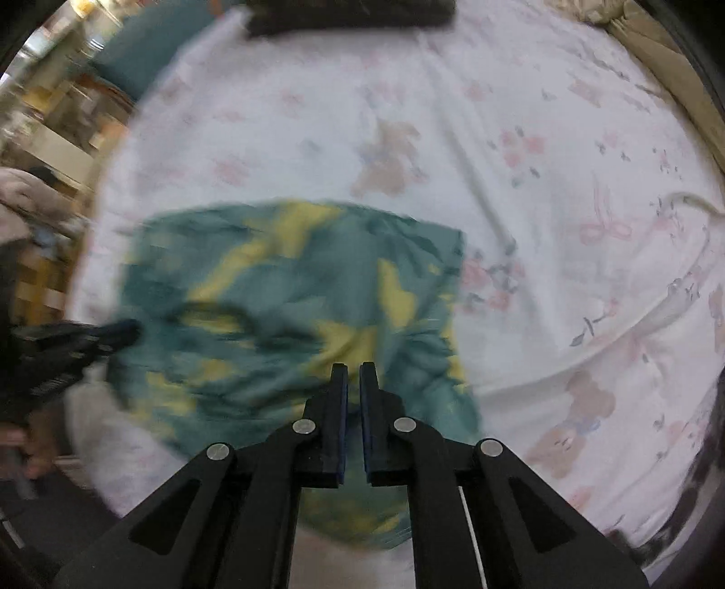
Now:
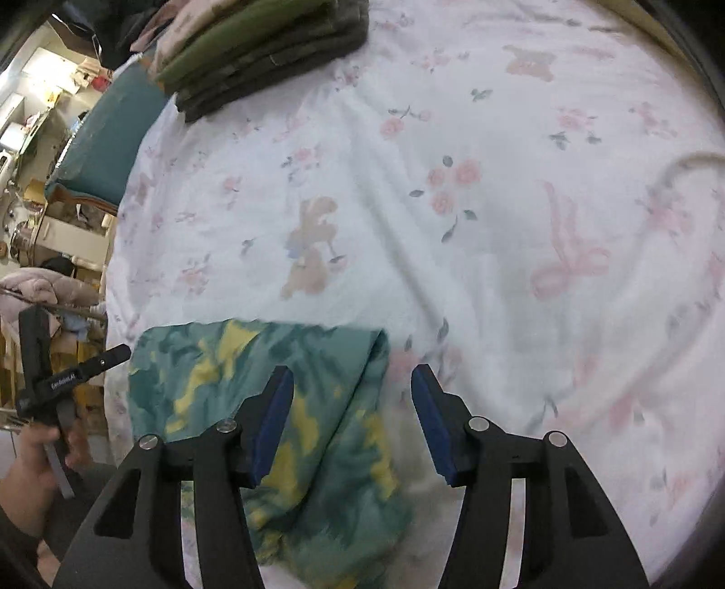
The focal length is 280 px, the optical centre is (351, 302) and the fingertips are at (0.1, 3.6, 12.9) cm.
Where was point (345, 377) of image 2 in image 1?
[441, 257]
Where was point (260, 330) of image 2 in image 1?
[342, 208]
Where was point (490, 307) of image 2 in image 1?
[546, 241]
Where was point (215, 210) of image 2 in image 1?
[268, 114]
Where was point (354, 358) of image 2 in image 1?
[447, 245]
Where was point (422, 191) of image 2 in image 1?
[496, 145]
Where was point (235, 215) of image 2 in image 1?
[293, 121]
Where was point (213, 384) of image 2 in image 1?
[263, 266]
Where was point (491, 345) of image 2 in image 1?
[546, 269]
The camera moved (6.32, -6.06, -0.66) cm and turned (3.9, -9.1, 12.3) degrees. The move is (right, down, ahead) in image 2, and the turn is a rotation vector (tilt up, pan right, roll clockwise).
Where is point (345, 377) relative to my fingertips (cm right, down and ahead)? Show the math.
Match in image 1: (441, 257)
Lens distortion: small
Corrected for the turn = (441, 257) rotated by (-3.9, 9.1, -12.3) degrees = (481, 250)
Disparity in x = 481 − 345 = 136 px
Pixels from centre = 481 − 351 = 130 px
Depth = (focal length × move right − pixels from centre × move ahead) ÷ disparity = (280 × 6.32 − 130 × (-0.66)) ÷ 136 = (1769.6 − (-85.8)) ÷ 136 = 1855.4 ÷ 136 = 13.6 cm
Right of the camera = (x − centre x) × depth ÷ focal length = (345 − 351) × 13.6 ÷ 280 = -0.3 cm
Down from the camera = (y − centre y) × depth ÷ focal length = (377 − 302) × 13.6 ÷ 280 = 3.6 cm
Offset = (right, down, depth) − fingertips = (-0.3, 3.6, 13.6) − (0.1, 3.6, 12.9) = (-0.4, 0.0, 0.7) cm
Is that point where the fingertips would close? maybe
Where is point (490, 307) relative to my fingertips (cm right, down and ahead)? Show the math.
Match in image 1: (546, 241)
Lens distortion: too large to triangulate
Estimated depth ≈ 13.1 cm
Right of the camera ≈ 7.1 cm
Down from the camera ≈ 0.3 cm
Offset = (right, down, depth) − fingertips = (7.1, 0.3, 13.1) − (0.1, 3.6, 12.9) = (7.0, -3.3, 0.2) cm
Is that point where the fingertips would close? no
